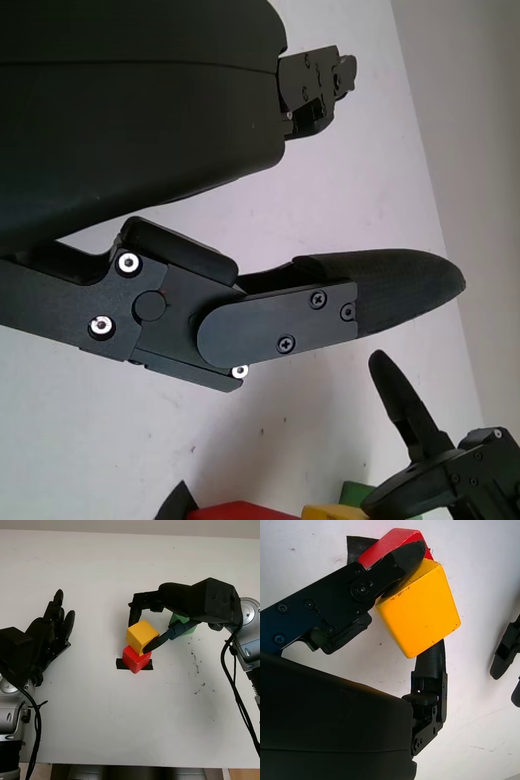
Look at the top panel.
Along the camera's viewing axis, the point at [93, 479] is 6 inches out.
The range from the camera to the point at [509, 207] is 18 inches.
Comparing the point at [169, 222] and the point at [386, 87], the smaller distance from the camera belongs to the point at [169, 222].
